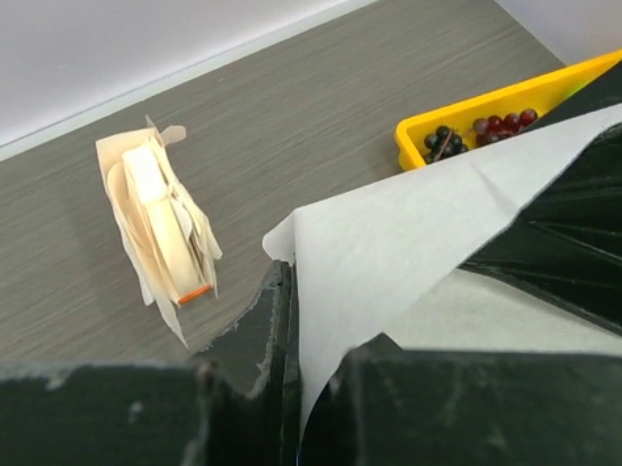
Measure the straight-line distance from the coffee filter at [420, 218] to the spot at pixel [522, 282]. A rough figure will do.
A string stretched from the coffee filter at [420, 218] to the spot at pixel [522, 282] would measure 4 centimeters.
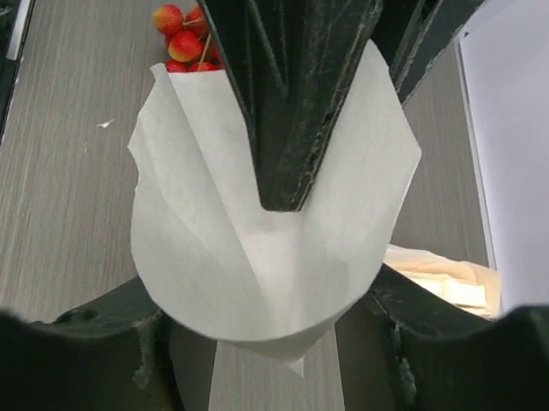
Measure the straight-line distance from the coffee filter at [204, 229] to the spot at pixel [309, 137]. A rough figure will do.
A string stretched from the coffee filter at [204, 229] to the spot at pixel [309, 137] would measure 3 centimeters.
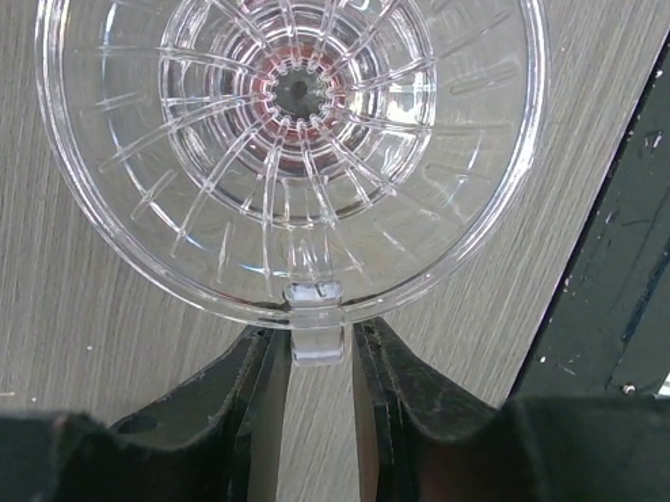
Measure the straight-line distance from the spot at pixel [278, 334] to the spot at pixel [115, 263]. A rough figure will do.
A string stretched from the spot at pixel [278, 334] to the spot at pixel [115, 263] would measure 24 centimeters.
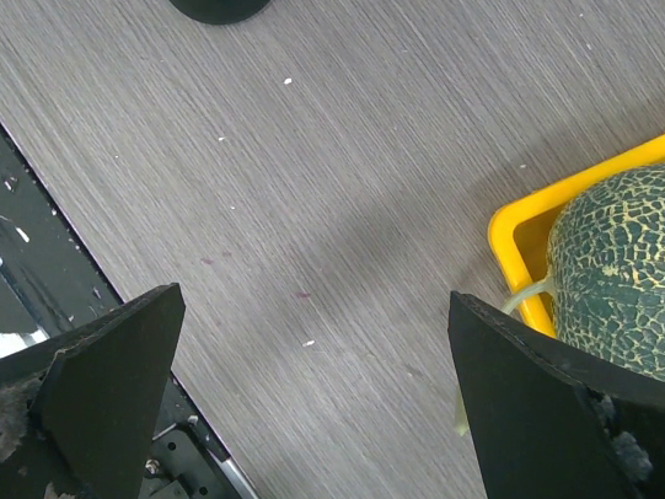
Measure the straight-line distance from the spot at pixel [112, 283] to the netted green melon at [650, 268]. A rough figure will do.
A string stretched from the spot at pixel [112, 283] to the netted green melon at [650, 268] would measure 33 centimeters.
